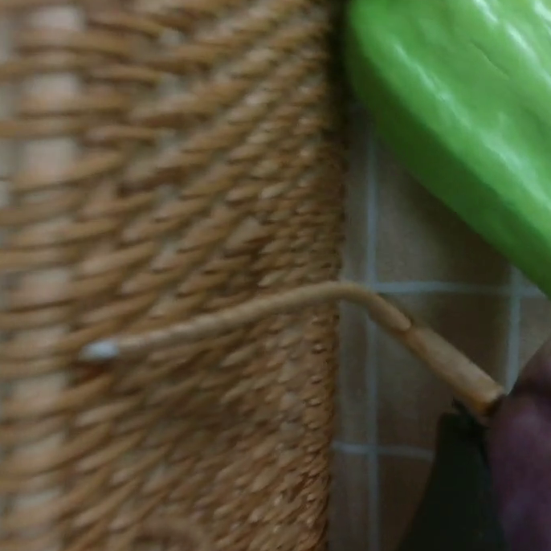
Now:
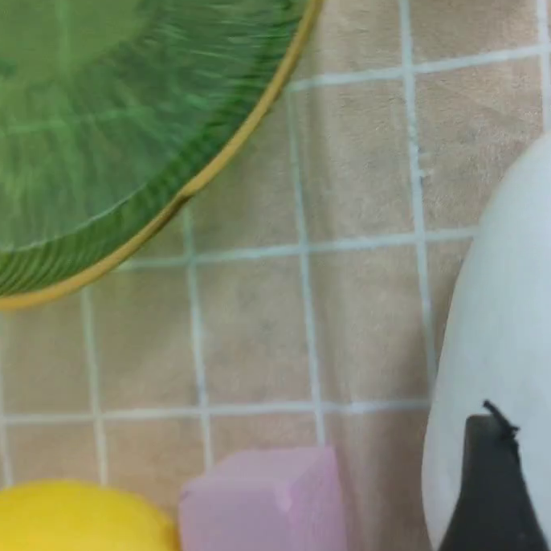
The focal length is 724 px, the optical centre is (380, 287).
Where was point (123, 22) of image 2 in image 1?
out of view
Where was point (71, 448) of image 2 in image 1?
out of view
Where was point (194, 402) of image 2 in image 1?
out of view
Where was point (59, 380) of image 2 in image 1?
out of view
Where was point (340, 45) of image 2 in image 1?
out of view
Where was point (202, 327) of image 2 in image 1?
out of view
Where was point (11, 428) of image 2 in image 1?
out of view
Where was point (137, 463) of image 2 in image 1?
out of view
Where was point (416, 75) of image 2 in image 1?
out of view
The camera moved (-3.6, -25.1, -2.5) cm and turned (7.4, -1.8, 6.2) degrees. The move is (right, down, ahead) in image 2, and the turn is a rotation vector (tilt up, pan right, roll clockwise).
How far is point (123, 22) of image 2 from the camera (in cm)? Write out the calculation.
Same point in image 1: out of view, so can't triangulate
Estimated depth ≈ 23.8 cm
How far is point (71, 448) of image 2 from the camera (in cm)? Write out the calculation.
Same point in image 1: out of view, so can't triangulate
Estimated depth ≈ 24.8 cm
